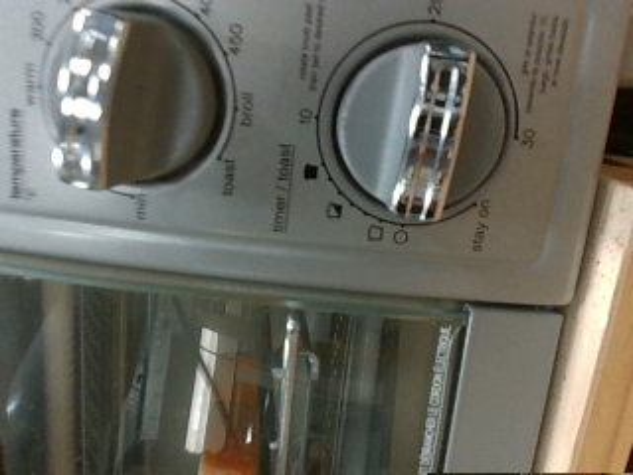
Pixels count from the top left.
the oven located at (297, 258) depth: 13.9 cm
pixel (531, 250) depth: 13.9 cm
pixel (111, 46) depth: 10.9 cm
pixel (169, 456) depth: 17.5 cm
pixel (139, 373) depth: 16.5 cm
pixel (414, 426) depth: 15.9 cm
